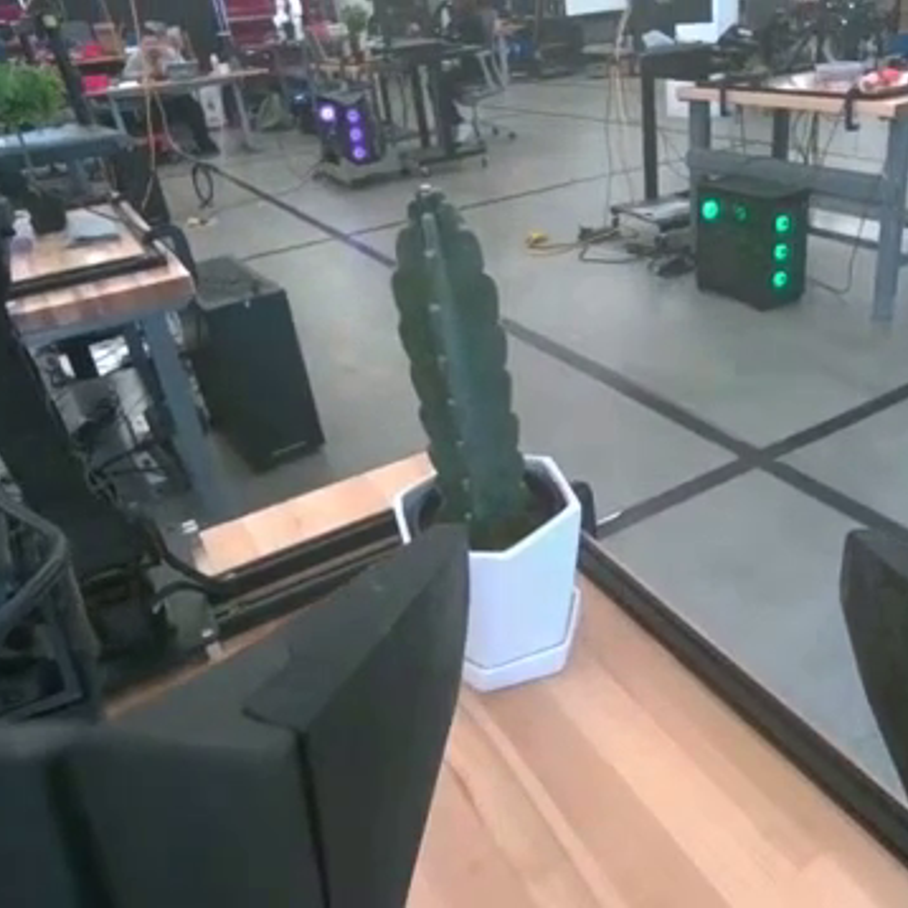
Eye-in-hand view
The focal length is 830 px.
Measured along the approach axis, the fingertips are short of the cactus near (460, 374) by 419mm.
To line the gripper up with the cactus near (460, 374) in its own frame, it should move 83mm left and 88mm down.
